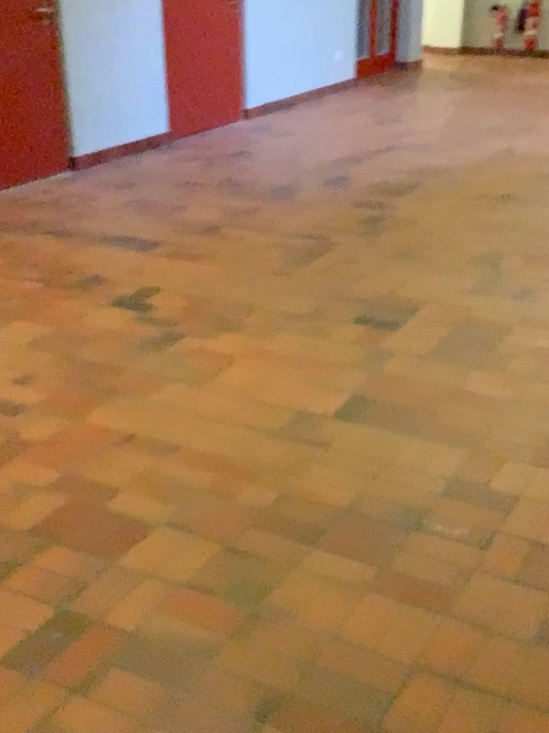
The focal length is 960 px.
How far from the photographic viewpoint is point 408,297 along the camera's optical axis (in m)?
4.27

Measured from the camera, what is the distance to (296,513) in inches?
104

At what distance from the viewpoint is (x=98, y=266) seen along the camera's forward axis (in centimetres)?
469

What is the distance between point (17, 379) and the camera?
3.48 m

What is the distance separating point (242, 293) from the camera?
4.34m

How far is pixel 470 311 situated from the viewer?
13.5 feet

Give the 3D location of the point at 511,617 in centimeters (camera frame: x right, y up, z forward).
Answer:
(56, -59, 223)

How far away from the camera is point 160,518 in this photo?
2.63m

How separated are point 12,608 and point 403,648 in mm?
920

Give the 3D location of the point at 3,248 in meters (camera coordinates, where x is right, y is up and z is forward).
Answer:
(-1.38, 0.60, 4.97)

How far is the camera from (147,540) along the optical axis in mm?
2528

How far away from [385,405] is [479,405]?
1.05 feet

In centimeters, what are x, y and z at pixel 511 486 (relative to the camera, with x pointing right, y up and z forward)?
(69, -35, 278)

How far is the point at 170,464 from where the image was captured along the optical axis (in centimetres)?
290

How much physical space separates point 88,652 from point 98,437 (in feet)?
3.41
